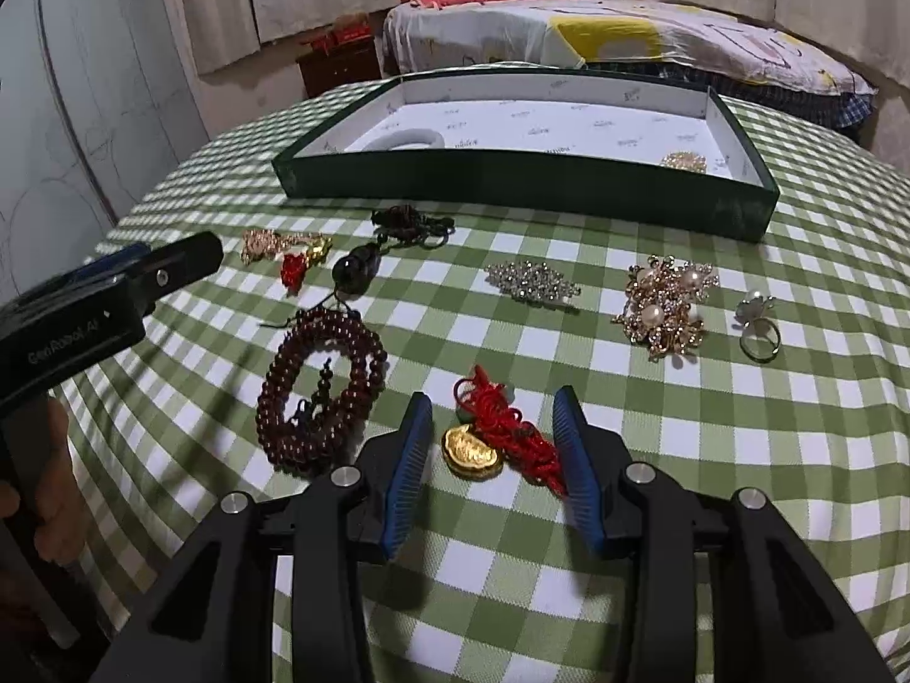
> Which way, closer to the camera or farther from it, must the dark green tray @ 503,185 be carried to arrive at the pearl brooch @ 670,307?
closer
> Going from the silver brooch @ 533,282 to the gold brooch @ 684,161, what are the camera-frame left/right, up/down and forward/back distances? In mm, please.
102 mm to the right; 80 mm up; 38 mm forward
> Work out the camera-relative left/right, up/down and forward/back move that takes the black bead @ 390,235 to the spot where the pearl brooch @ 670,307 is. In mm, please.
122 mm to the right; 38 mm down; 61 mm back
> Which direction, right or left, would a robot push the dark green tray @ 503,185 to get it to the gold brooch @ 684,161?
right
> As the frame is displayed, does the pearl brooch @ 670,307 sit down or up from the dark green tray @ 503,185?
down
